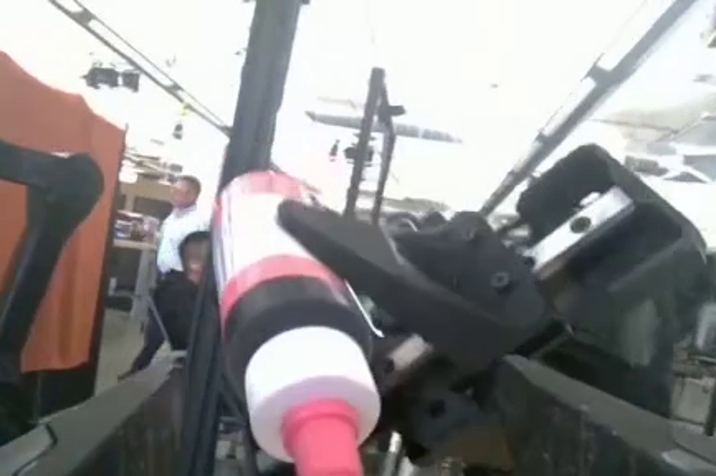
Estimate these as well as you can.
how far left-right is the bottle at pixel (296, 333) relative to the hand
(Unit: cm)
1.1 left
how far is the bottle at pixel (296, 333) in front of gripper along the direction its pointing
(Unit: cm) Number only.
0.7
